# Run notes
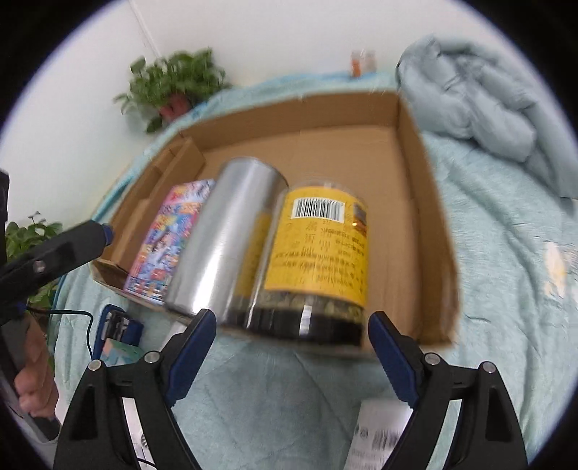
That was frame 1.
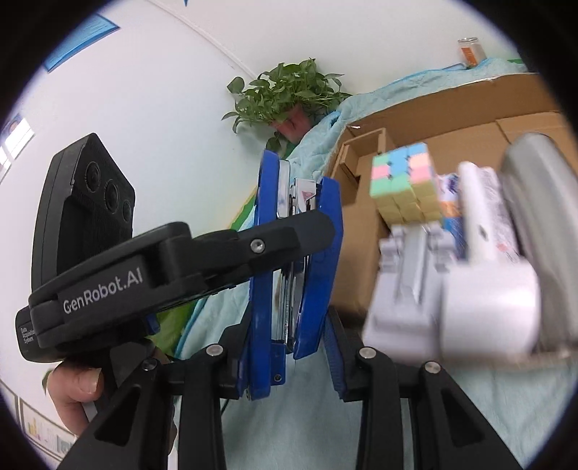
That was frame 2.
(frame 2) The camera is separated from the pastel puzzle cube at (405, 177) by 14.9 cm.
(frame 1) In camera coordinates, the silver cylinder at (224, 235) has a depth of 15.9 cm.
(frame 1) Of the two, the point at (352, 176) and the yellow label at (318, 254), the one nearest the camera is the yellow label at (318, 254).
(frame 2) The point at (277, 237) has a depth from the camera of 8.2 cm.
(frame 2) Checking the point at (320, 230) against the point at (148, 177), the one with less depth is the point at (320, 230).
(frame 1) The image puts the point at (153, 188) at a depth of 33.6 cm.
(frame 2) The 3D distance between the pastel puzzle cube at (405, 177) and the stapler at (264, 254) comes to 13.3 cm.
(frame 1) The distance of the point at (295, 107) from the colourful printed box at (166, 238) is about 28.0 cm.
